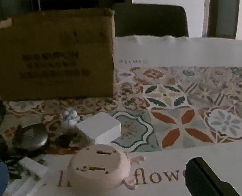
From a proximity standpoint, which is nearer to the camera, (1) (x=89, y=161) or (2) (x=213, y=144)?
(1) (x=89, y=161)

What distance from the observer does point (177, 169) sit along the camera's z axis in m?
0.258

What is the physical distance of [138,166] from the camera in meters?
0.263

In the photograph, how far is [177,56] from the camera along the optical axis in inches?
24.01

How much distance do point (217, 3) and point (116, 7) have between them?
10.150 feet

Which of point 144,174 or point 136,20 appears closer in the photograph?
point 144,174

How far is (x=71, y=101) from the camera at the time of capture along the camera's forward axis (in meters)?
0.390

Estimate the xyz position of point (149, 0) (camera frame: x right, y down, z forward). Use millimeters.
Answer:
(228, -722, 1474)

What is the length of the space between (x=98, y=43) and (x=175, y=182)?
0.782 ft

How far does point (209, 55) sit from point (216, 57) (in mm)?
23

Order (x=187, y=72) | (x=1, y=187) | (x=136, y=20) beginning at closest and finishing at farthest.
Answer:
1. (x=1, y=187)
2. (x=187, y=72)
3. (x=136, y=20)

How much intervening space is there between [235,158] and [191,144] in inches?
2.83

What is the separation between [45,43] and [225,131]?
0.328 m

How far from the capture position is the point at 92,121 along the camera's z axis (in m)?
0.305

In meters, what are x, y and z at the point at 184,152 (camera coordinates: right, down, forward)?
(0.090, 0.075, 0.283)

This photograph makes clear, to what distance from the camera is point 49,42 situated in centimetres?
32.7

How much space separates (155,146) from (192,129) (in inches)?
2.92

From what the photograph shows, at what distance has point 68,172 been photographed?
221 millimetres

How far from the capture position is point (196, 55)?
2.033 feet

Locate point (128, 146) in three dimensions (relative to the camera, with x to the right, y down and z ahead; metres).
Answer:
(0.012, 0.068, 0.294)

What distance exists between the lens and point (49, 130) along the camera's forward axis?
320 mm

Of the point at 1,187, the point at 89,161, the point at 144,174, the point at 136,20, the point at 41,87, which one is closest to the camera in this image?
the point at 1,187

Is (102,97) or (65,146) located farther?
(102,97)
